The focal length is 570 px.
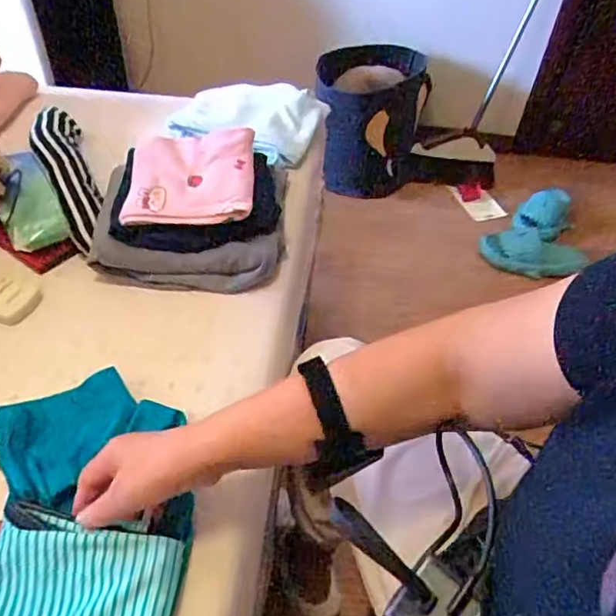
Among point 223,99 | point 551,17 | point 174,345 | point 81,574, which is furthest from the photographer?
point 551,17

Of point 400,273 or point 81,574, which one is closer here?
point 81,574

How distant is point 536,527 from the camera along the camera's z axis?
33.5 centimetres

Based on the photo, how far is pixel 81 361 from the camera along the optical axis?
2.061 ft

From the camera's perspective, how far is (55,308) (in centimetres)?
67.9

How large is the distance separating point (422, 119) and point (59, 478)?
5.254 feet

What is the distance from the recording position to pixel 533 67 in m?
1.74

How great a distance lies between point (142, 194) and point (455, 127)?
144.5cm

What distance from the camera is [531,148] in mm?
1973

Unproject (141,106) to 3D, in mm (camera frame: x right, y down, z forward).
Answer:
(-305, -370, 1031)

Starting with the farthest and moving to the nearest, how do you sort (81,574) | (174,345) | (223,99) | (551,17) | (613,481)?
(551,17) → (223,99) → (174,345) → (81,574) → (613,481)

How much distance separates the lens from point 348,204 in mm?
1680

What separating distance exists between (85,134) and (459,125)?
51.07 inches

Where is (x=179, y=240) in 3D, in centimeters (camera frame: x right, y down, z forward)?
(-15.7, -8.3, 69.3)

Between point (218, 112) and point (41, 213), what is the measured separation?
378 millimetres

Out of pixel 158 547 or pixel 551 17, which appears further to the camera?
pixel 551 17

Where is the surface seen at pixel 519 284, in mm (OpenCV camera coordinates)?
(627, -69, 1681)

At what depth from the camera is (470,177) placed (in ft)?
6.43

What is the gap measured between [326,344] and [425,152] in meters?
1.34

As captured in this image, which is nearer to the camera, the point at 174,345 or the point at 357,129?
the point at 174,345

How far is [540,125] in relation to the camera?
191.0cm

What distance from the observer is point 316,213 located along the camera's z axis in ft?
3.16

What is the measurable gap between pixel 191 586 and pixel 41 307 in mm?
368
